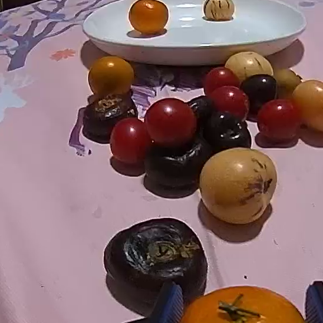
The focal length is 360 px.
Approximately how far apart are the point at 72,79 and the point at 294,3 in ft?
1.384

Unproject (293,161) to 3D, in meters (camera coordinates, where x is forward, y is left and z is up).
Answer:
(0.228, -0.086, 0.001)

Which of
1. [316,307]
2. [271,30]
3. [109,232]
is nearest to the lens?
[316,307]

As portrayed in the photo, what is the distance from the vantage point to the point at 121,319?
15.2cm

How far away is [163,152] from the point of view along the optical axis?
8.32 inches

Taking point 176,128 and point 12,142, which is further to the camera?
point 12,142

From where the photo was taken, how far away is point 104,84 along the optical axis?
299mm

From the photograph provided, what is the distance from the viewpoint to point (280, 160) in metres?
0.231

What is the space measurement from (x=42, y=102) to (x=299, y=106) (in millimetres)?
228

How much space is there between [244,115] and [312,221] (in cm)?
10.0

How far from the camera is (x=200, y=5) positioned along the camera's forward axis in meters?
0.496

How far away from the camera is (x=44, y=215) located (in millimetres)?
209

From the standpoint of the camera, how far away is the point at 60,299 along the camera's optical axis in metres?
0.162

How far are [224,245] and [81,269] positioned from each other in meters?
0.075

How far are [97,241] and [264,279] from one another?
9.0 centimetres

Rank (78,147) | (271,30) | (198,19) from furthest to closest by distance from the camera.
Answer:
(198,19) > (271,30) > (78,147)

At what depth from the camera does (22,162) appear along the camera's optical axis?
254 millimetres

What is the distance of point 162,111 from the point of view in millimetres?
205

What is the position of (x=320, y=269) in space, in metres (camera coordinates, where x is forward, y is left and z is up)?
(0.159, -0.076, -0.053)

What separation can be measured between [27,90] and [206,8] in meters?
0.255

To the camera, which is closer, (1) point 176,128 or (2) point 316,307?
(2) point 316,307

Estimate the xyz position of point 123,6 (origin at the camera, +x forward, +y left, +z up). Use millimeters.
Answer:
(469, 61, 212)

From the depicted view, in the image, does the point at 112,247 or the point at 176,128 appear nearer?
the point at 112,247
